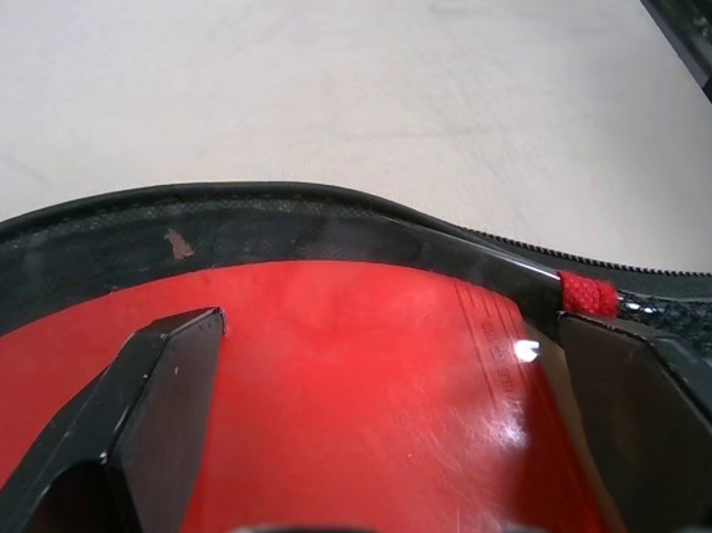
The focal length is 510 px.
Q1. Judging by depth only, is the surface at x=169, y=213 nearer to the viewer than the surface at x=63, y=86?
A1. Yep.

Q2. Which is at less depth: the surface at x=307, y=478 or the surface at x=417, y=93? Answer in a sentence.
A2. Comparing the surface at x=307, y=478 with the surface at x=417, y=93, the nearer to the camera is the surface at x=307, y=478.

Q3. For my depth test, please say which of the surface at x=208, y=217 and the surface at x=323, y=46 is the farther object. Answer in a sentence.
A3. Seen from the camera, of the surface at x=208, y=217 and the surface at x=323, y=46 the further one is the surface at x=323, y=46.

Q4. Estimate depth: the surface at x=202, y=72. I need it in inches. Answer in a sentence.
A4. The surface at x=202, y=72 lies at roughly 6.9 inches from the camera.

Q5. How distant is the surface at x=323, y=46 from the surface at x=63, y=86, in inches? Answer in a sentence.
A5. The Euclidean distance from the surface at x=63, y=86 to the surface at x=323, y=46 measures 3.5 inches.

